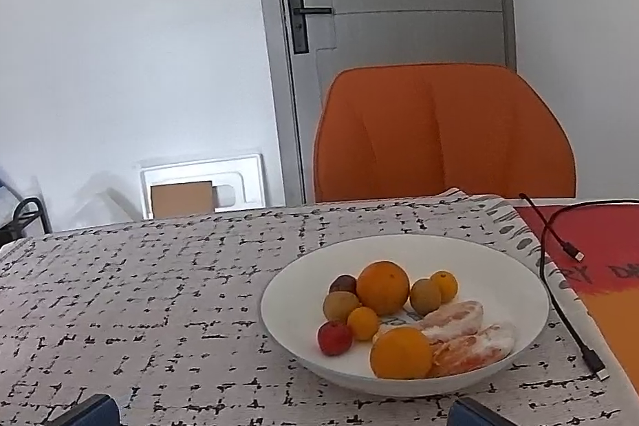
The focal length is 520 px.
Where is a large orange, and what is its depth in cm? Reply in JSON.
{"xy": [382, 287], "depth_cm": 37.4}
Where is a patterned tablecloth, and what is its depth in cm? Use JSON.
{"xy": [196, 345], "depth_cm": 39.2}
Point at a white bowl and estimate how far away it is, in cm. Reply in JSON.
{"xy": [306, 307], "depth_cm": 39.1}
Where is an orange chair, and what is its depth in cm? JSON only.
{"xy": [443, 132], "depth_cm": 86.8}
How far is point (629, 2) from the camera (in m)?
0.826
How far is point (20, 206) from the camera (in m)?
1.843
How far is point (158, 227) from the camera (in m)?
0.648
